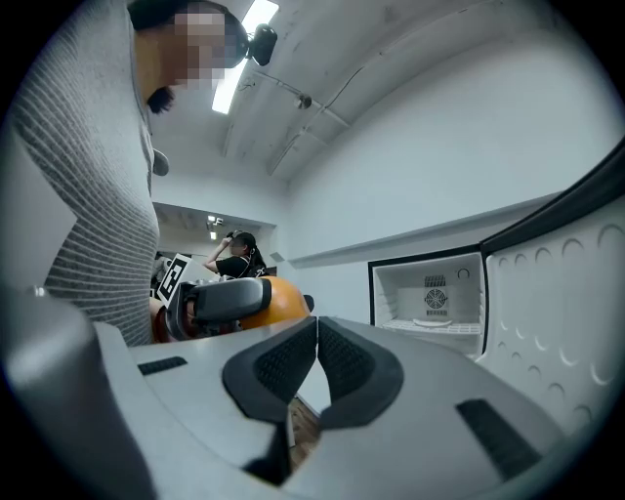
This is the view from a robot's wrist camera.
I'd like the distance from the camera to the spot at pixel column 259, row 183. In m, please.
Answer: 2.55 m
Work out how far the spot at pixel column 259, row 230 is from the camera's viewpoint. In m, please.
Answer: 3.84 m
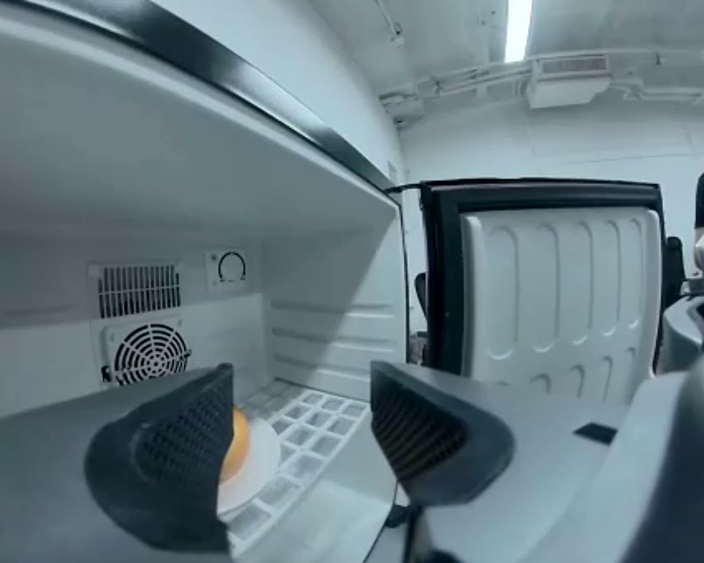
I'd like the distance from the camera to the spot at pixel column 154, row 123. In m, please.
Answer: 0.06 m
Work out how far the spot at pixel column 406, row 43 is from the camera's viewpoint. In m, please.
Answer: 1.80 m
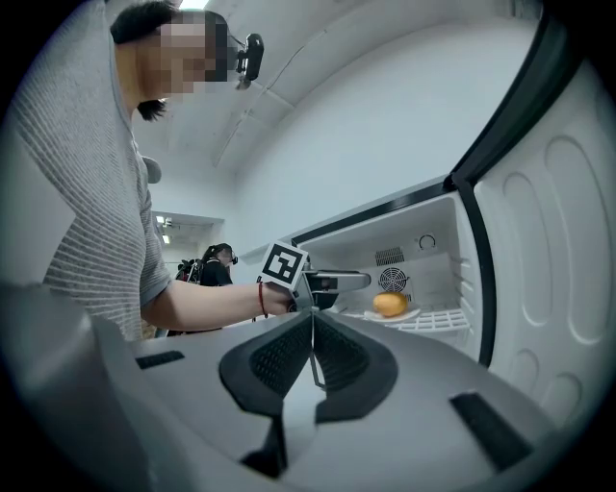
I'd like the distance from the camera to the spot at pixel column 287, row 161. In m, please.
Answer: 1.46 m
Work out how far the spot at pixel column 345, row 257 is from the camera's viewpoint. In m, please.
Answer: 0.51 m
